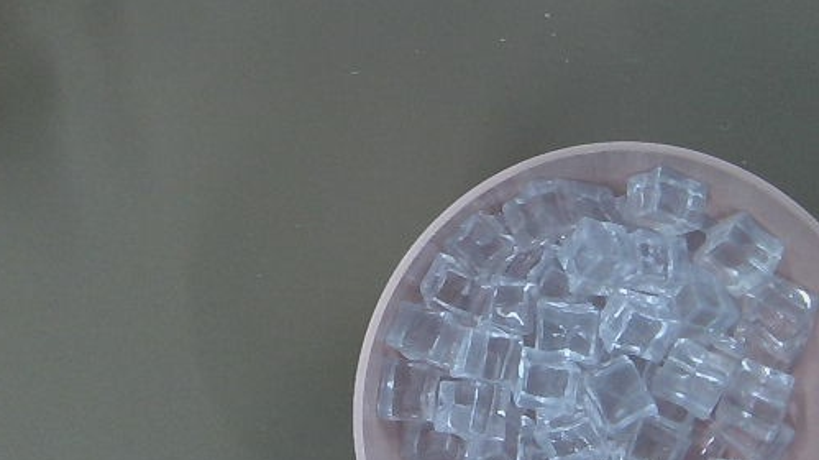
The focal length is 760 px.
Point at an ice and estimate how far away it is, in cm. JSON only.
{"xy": [741, 252], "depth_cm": 30.2}
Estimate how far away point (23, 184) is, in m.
0.374
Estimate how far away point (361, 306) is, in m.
0.374
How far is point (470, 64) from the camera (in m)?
0.377
